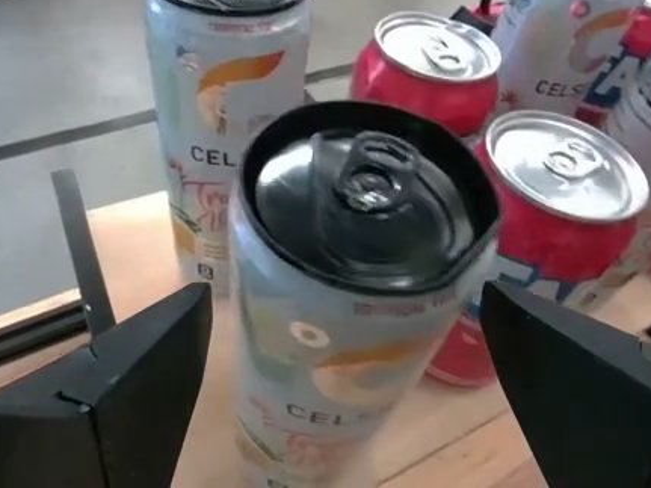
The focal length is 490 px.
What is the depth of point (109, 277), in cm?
25.6
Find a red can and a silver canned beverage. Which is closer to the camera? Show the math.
Red can: at (426, 67), depth ≈ 19.9 cm
Silver canned beverage: at (228, 9), depth ≈ 14.3 cm
Comparison: 14.3 < 19.9
Closer to the camera: silver canned beverage
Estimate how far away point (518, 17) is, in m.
0.233
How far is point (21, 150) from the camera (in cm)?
168.9
